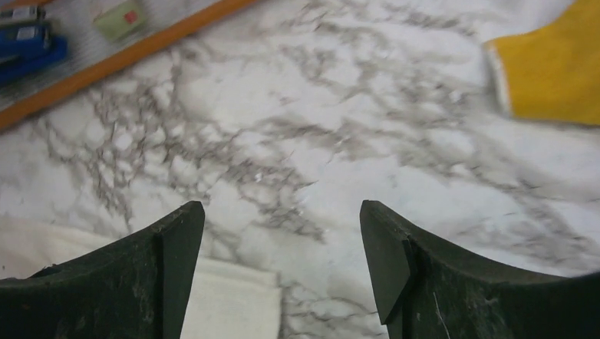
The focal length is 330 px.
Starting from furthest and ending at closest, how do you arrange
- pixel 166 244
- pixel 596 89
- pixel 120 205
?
pixel 120 205 → pixel 596 89 → pixel 166 244

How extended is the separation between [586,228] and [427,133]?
14.3 centimetres

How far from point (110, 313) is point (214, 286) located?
250mm

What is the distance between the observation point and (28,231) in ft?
1.206

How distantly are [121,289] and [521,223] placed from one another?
0.298 metres

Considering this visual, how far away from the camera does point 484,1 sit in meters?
0.337

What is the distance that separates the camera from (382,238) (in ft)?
0.385

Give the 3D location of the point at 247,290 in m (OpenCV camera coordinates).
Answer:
(-0.048, 0.109, 0.301)

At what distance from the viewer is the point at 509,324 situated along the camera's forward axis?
0.054 metres

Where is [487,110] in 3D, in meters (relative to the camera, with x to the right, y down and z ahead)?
(0.173, -0.055, 0.305)

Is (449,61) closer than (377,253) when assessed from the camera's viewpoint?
No

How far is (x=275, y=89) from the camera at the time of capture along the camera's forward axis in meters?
0.356

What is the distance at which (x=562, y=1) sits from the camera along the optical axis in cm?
32.0

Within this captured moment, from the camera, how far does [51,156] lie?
0.391 meters

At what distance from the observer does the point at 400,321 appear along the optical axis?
99 mm

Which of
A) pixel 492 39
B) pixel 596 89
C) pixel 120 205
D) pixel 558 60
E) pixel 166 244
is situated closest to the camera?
pixel 166 244

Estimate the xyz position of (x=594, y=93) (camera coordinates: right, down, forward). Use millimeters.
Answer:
(229, -59, 256)

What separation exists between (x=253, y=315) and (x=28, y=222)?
0.935ft

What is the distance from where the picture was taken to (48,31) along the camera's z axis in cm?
40.3

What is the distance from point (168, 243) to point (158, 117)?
0.306 m

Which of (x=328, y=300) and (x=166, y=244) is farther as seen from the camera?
(x=328, y=300)

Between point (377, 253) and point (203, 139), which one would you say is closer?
point (377, 253)

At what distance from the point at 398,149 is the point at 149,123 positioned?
27.4 cm
